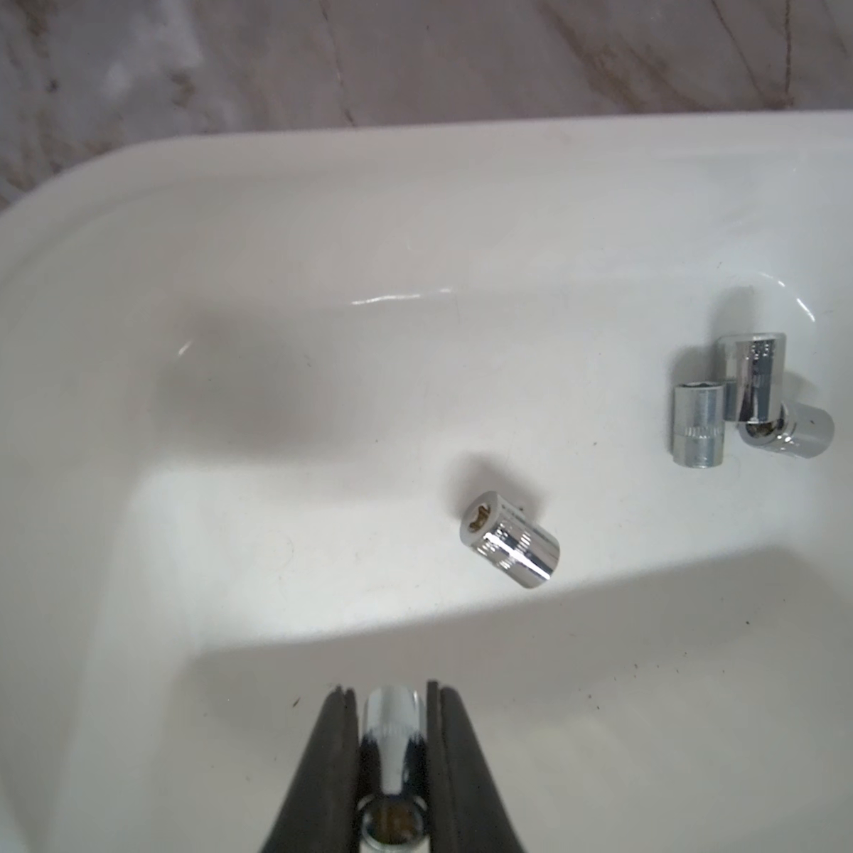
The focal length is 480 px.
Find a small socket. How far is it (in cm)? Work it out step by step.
Pixel: (512, 543)
Edge pixels: (467, 509), (553, 570)
Size in the image = sqrt((553 - 467)^2 + (570 - 509)^2) = 105 px
Actual size: about 3.2 cm
Depth = focal length * actual size / size in the image = 480 * 3.2 / 105 = 14.6 cm
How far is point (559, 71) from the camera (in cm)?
13.3
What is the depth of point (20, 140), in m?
0.113
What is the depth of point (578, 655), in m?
0.166
